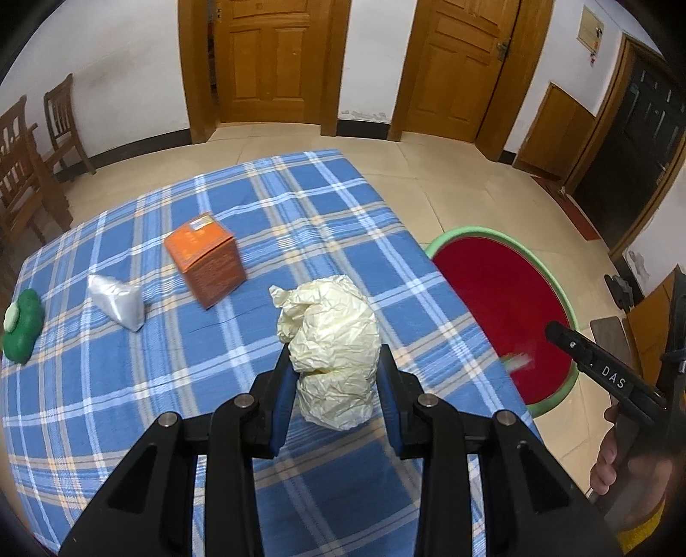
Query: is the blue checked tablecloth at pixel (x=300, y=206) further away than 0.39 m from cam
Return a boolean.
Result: False
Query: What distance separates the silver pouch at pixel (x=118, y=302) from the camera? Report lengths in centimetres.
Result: Approximately 15.1 cm.
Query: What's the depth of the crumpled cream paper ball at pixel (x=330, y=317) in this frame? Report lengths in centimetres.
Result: Approximately 10.1 cm.
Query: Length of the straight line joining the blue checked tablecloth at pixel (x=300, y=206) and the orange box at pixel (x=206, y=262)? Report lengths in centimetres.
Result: Approximately 13.2 cm.
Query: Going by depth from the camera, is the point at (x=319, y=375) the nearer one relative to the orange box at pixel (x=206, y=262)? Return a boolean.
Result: True
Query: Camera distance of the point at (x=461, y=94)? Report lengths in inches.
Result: Approximately 57.8 in.
